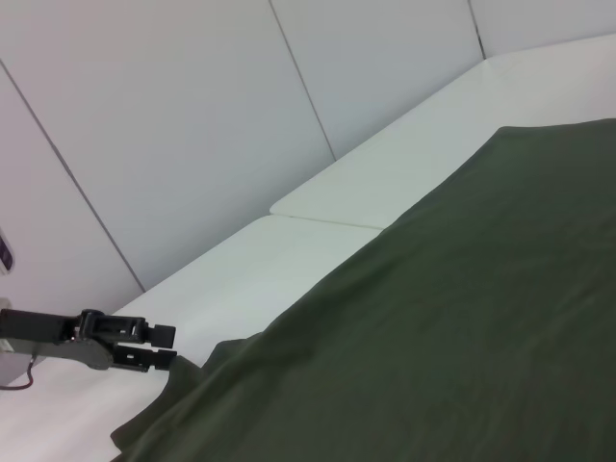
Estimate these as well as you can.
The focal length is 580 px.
> Check whether pixel column 83, row 224 lies at a greater depth than the shirt near column 433, row 327.
A) No
B) Yes
B
> How far from pixel column 540, row 253 is pixel column 583, row 79?
A) 45.9 cm
B) 76.0 cm
C) 125.7 cm
A
> what's the real distance the shirt near column 433, row 327 to pixel column 143, row 212
A) 56.2 cm
B) 28.0 cm
A
> Does pixel column 540, row 253 appear closer to the camera than pixel column 28, row 405 in this picture?
A) Yes
B) No
A
> What's the camera depth reading for pixel column 143, row 212?
A) 90.1 cm
B) 162.8 cm
C) 49.8 cm
D) 294.4 cm
A
> Let me know the depth of pixel column 158, row 435.
A) 50.5 cm
B) 241.7 cm
C) 110.5 cm
A
> Using depth, how far is pixel column 83, row 224 from pixel column 158, row 435?
A) 44.8 cm
B) 95.7 cm
A
